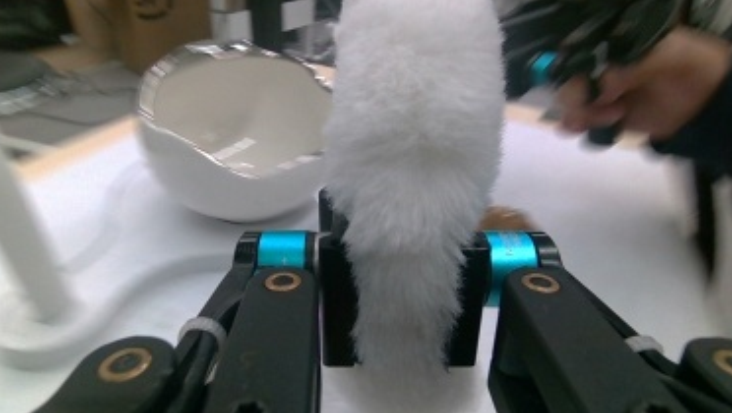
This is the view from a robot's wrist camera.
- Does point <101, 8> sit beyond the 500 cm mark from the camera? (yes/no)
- No
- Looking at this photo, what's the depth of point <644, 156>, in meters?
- 0.482 m
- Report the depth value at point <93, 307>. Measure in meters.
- 0.226 m
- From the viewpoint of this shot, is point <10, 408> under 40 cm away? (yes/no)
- Yes
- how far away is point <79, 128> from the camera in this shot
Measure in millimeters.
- 1789 mm
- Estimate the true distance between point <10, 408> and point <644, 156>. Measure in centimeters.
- 57.6 cm
